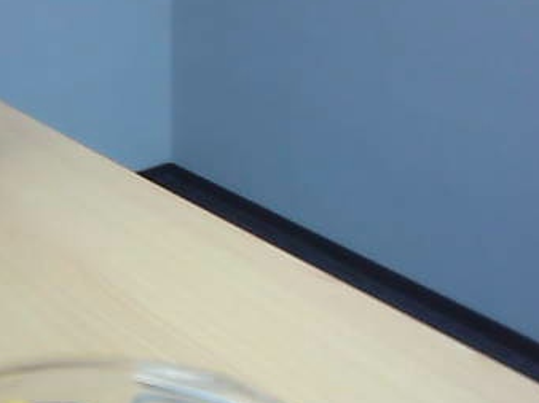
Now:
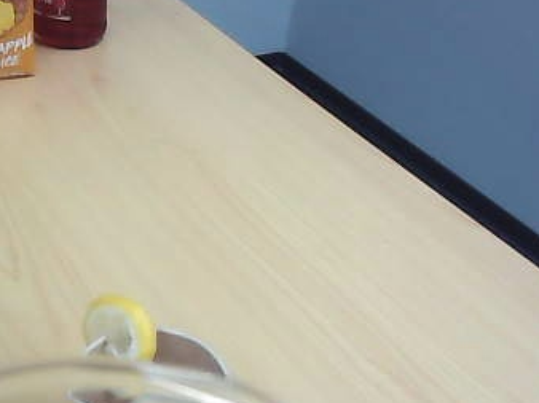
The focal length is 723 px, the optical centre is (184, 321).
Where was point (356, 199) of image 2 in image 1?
[228, 277]
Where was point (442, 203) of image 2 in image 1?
[305, 268]
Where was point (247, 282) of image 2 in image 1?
[135, 365]
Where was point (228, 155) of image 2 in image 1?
[107, 255]
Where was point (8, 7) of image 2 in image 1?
out of view
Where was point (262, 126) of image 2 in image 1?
[136, 226]
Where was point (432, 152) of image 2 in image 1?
[320, 230]
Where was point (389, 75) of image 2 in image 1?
[268, 169]
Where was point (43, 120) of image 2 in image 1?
out of view
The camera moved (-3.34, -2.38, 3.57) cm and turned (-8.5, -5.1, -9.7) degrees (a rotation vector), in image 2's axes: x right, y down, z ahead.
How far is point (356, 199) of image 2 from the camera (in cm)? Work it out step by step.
Match in image 1: (228, 277)
Lens distortion: small
Corrected for the turn = (228, 277) rotated by (8.5, 5.1, 9.7) degrees = (311, 181)
Disparity in x = 311 − 356 = -45 px
Pixels from centre = 311 − 184 = 127 px
Depth = (focal length × move right − pixels from centre × move ahead) ÷ disparity = (723 × (-3.34) − 127 × 3.57) ÷ (-45) = (-2414.82 − 453.39) ÷ (-45) = -2868.21 ÷ (-45) = 63.7 cm
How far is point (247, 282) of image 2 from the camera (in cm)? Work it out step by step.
Match in image 1: (135, 365)
Lens distortion: small
Corrected for the turn = (135, 365) rotated by (8.5, 5.1, 9.7) degrees = (202, 255)
Disparity in x = 202 − 247 = -45 px
Pixels from centre = 202 − 184 = 18 px
Depth = (focal length × move right − pixels from centre × move ahead) ÷ disparity = (723 × (-3.34) − 18 × 3.57) ÷ (-45) = (-2414.82 − 64.26) ÷ (-45) = -2479.08 ÷ (-45) = 55.1 cm
